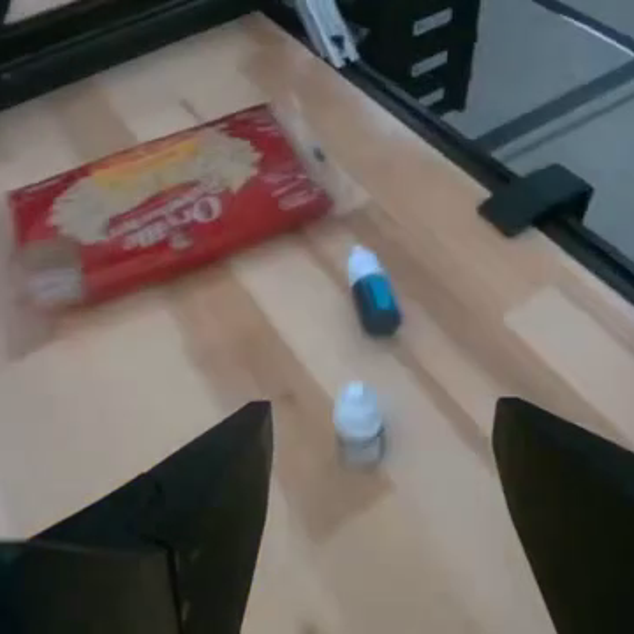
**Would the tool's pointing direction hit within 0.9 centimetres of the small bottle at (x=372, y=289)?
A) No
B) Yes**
A

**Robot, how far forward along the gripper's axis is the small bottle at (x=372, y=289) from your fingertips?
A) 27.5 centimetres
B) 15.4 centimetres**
B

